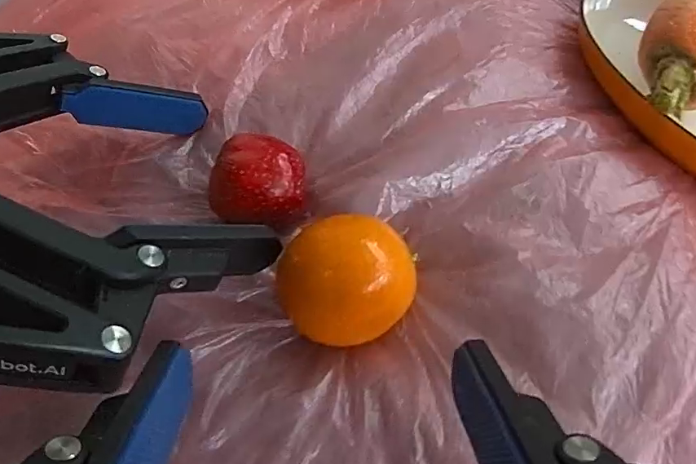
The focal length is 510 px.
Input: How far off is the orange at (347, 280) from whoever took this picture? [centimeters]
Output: 14.0 centimeters
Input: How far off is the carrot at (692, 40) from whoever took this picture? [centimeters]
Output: 16.0 centimeters
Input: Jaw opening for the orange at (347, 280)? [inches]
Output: 1.6 inches
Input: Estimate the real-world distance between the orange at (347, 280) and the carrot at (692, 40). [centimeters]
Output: 17.7 centimeters
